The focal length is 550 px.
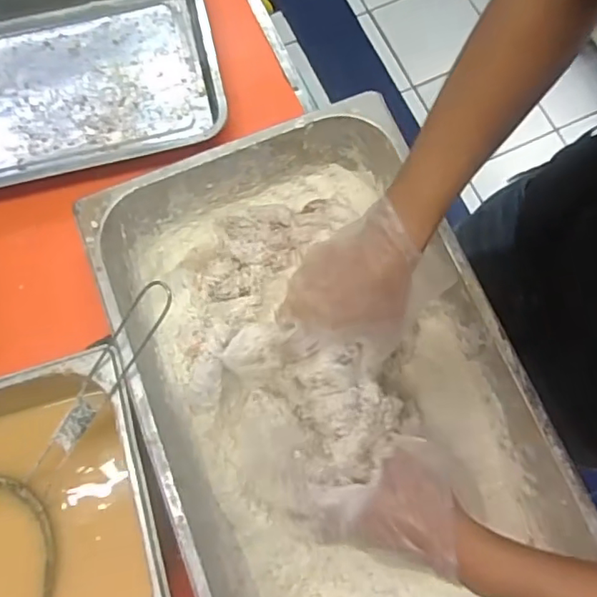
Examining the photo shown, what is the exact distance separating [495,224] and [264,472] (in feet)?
1.200

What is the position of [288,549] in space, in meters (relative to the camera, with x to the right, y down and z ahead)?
(-0.011, 0.255, 0.583)

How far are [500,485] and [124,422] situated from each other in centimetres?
38.8

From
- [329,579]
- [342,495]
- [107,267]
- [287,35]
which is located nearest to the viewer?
[342,495]

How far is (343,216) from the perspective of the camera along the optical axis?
24.40 inches

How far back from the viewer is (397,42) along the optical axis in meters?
1.751

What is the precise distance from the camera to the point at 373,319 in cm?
48.4

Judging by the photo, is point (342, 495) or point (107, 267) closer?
point (342, 495)

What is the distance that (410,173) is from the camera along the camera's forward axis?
1.470 feet

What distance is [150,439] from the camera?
0.489m

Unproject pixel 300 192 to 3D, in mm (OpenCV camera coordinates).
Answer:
(2, -127, 648)

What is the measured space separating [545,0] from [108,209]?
1.328 feet

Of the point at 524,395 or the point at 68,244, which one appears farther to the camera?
the point at 68,244

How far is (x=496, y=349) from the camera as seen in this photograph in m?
0.510

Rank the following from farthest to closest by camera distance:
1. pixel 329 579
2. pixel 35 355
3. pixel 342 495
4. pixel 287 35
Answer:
pixel 287 35, pixel 35 355, pixel 329 579, pixel 342 495

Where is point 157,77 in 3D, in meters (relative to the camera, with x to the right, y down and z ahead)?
(-0.192, -0.301, 0.730)

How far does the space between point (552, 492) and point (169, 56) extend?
0.686 m

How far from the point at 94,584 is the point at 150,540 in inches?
5.27

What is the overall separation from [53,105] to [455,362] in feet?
2.010

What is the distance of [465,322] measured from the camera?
53.8cm

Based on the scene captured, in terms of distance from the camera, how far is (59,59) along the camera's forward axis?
751 millimetres

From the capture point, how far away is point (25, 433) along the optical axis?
58.2cm

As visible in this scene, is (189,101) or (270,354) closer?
(270,354)
